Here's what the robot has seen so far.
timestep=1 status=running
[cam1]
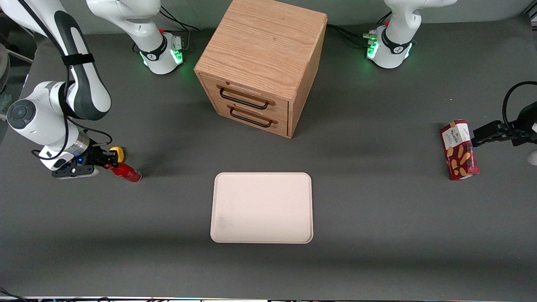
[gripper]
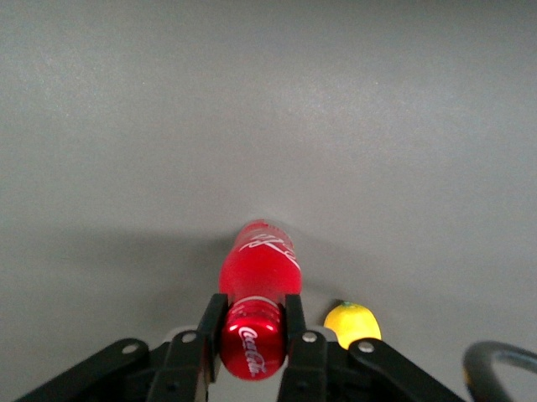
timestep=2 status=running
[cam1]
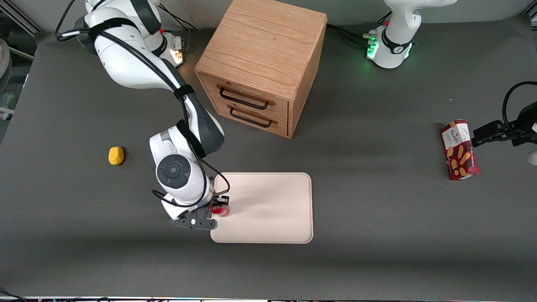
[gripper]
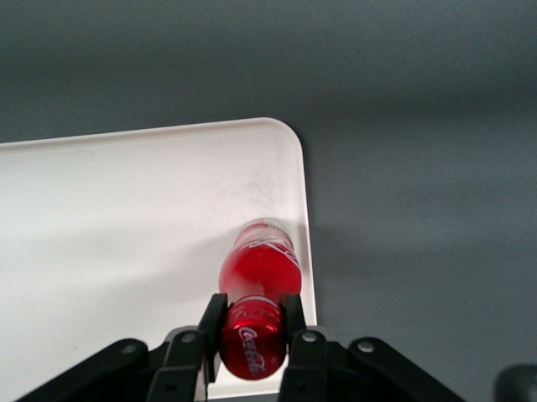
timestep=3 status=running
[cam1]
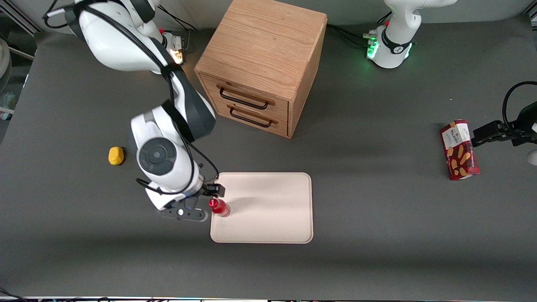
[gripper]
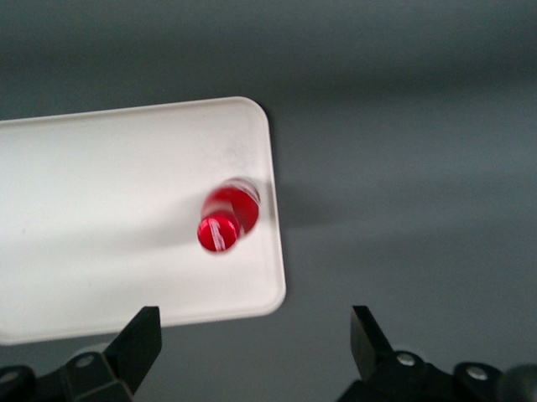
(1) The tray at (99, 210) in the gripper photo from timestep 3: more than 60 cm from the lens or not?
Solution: No.
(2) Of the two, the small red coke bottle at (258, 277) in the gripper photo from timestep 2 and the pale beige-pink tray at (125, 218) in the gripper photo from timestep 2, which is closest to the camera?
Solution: The small red coke bottle.
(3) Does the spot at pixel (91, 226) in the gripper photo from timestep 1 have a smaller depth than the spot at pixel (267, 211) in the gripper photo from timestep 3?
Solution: Yes.
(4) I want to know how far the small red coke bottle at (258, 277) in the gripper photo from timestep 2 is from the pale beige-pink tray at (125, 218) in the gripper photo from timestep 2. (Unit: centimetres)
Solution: ~18.3 cm.
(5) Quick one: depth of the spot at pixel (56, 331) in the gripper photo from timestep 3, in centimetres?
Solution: ~40.3 cm.
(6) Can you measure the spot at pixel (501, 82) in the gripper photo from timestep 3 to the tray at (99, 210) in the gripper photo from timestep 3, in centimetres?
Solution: ~50.7 cm.
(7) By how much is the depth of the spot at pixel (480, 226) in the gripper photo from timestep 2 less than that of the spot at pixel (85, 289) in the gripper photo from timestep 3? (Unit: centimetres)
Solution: 8.6 cm.
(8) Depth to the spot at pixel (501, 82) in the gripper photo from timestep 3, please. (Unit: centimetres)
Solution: ~38.8 cm.
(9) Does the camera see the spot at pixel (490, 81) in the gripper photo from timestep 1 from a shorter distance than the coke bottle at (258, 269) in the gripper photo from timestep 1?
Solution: No.
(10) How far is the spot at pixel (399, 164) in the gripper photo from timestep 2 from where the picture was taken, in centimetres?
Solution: ~30.4 cm.
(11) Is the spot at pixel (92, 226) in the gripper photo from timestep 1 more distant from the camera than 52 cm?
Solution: No.
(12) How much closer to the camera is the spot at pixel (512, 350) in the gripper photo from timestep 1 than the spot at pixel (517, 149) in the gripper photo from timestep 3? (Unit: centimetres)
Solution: 8.2 cm.
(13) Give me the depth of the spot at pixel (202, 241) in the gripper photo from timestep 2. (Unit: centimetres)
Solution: ~30.8 cm.
